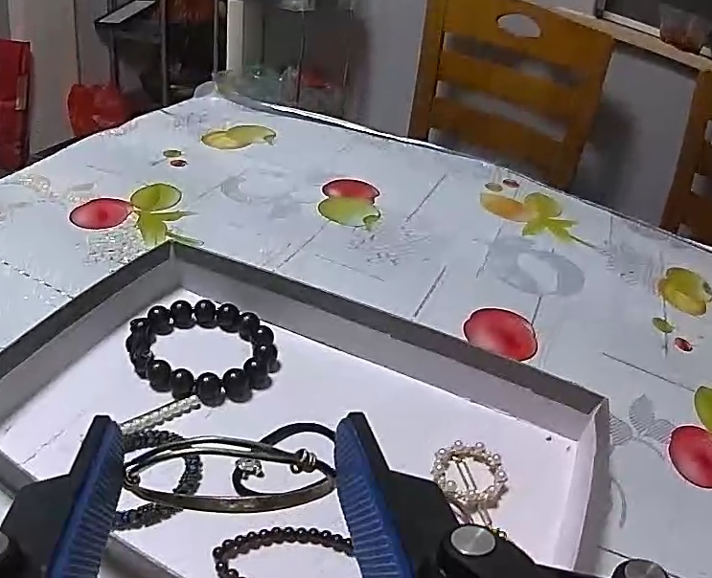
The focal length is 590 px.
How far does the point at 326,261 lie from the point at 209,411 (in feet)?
0.583

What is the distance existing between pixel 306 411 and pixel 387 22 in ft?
4.117

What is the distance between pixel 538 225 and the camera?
55.3 cm

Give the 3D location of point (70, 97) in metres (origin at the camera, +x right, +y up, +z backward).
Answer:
(-1.242, 0.876, -2.313)

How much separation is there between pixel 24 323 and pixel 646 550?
39.7 cm

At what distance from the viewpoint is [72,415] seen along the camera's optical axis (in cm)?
28.1

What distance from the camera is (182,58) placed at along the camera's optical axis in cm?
245.7

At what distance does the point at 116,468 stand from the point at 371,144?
58.6 centimetres

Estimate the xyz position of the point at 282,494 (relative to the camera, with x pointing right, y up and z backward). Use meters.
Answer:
(-0.032, -0.095, -0.261)

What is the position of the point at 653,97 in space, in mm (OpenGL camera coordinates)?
(686, 414, -1155)

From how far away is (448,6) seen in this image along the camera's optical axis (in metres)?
1.171

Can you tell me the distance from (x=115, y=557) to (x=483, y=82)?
1.192m

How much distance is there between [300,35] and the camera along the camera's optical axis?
1457 mm

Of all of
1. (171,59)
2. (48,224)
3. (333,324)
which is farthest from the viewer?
(171,59)

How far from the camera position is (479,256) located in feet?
1.597

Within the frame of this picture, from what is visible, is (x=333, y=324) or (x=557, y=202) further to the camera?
(x=557, y=202)

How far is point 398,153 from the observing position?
645mm

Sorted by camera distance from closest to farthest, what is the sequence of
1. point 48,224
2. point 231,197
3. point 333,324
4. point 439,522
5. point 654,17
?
1. point 439,522
2. point 333,324
3. point 48,224
4. point 231,197
5. point 654,17

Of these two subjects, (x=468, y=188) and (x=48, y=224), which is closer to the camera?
(x=48, y=224)

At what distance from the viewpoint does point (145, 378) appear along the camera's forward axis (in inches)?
12.41

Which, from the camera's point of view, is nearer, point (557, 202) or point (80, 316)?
point (80, 316)

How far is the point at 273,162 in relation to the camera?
23.03 inches

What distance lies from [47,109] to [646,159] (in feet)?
7.599
